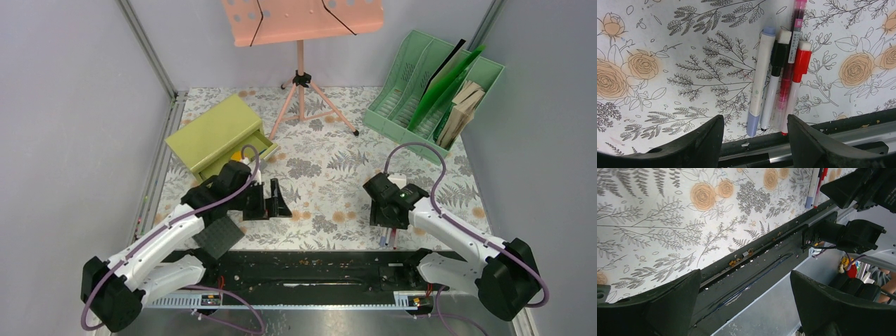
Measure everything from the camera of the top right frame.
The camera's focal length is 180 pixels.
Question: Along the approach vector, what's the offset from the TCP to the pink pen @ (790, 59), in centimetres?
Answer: 5.5

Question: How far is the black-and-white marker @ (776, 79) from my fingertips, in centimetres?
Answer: 5.1

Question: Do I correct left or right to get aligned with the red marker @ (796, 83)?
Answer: right

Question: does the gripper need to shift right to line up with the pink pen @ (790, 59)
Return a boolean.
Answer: true

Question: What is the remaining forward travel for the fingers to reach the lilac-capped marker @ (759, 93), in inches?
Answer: 1.5

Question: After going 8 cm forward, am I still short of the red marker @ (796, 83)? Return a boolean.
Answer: false

